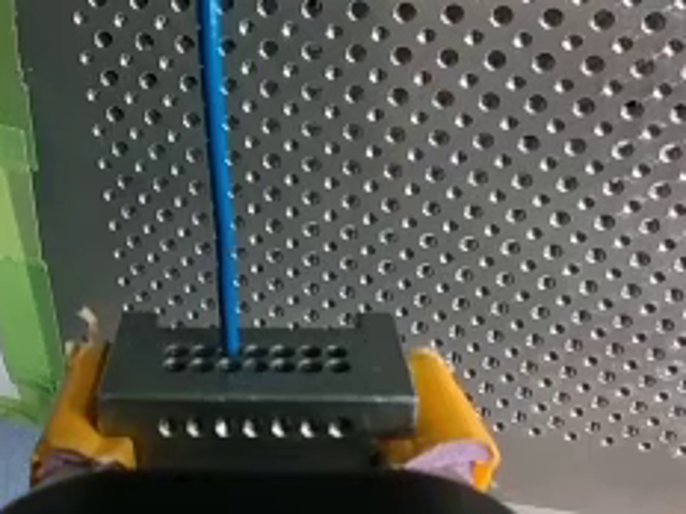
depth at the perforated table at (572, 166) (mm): 427
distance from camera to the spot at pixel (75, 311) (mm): 529
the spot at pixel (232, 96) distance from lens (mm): 424
